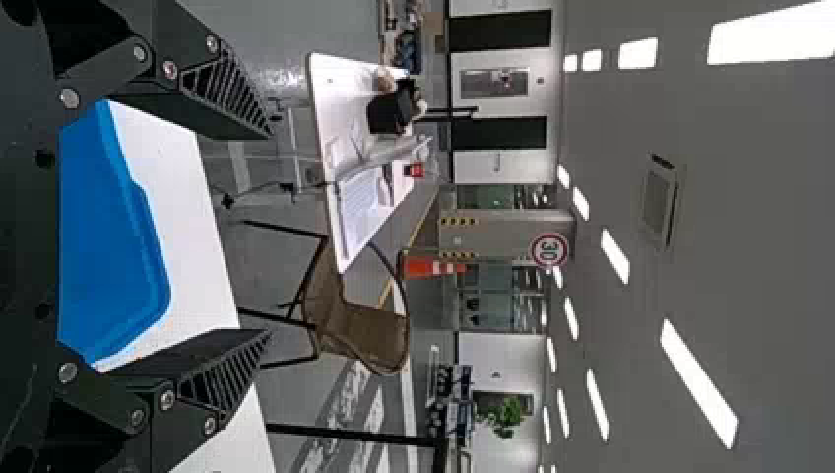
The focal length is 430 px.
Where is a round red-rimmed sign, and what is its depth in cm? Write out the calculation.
Location: (550, 249)
Edges: (533, 261), (565, 238)
Span in pixels = √((565 - 533)² + (261 - 238)²) = 39 px
True span ≈ 45.9 cm
Distance from the camera = focal length × true span / span in pixels = 430 × 45.9 / 39 = 506.1 cm
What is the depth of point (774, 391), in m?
2.472
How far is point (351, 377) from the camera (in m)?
3.519
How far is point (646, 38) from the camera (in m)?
4.577
